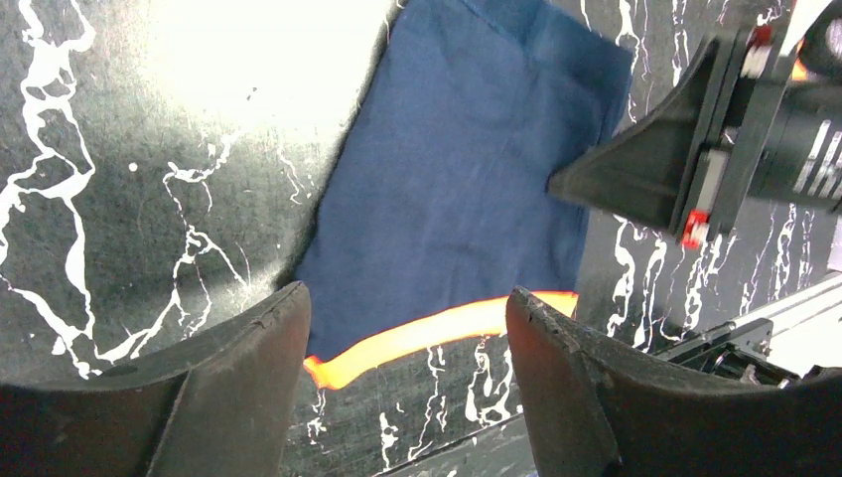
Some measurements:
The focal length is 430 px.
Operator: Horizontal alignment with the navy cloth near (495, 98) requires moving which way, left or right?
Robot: Right
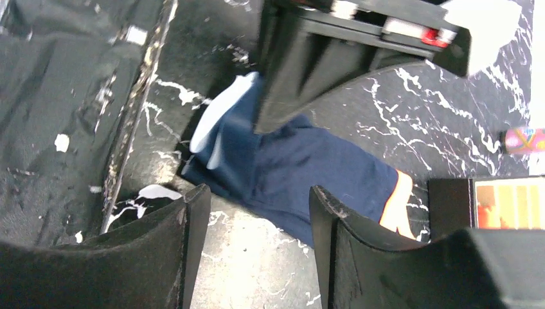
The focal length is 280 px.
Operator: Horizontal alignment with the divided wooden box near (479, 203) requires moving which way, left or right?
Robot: Right
